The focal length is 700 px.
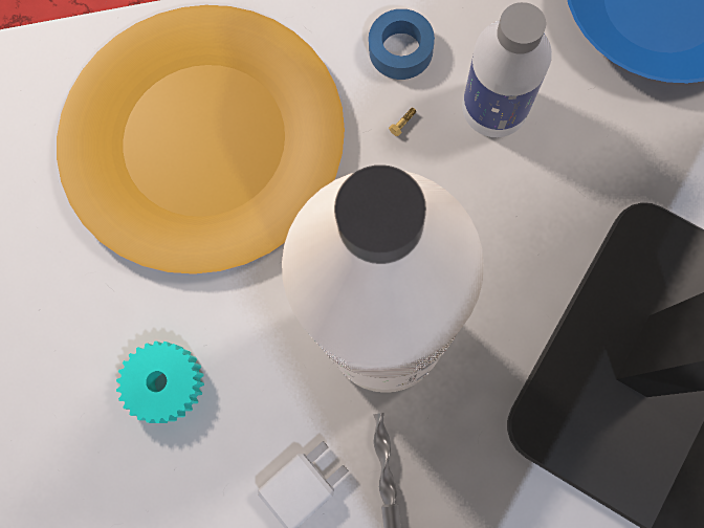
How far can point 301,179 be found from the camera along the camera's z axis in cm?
54.9

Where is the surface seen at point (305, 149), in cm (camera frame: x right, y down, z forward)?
(-3.7, -9.1, 55.5)

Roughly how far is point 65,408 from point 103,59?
11.04 inches

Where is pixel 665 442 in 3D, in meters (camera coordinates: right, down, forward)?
(0.225, 0.128, 0.490)

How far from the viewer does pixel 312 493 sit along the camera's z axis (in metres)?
0.489

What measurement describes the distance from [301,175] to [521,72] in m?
0.185

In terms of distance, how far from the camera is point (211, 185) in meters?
0.559

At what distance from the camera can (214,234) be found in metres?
0.543

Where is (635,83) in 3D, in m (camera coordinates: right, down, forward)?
(0.234, -0.149, 0.565)

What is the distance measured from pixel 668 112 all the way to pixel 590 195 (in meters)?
0.098

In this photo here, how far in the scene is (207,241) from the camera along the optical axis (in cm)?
54.1

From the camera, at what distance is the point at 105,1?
4.449 ft

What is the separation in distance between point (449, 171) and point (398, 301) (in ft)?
1.030

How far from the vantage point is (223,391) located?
0.525 m

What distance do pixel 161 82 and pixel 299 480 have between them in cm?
33.8

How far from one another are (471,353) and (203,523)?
0.757 ft

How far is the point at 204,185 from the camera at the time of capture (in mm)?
559

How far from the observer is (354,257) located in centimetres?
24.1
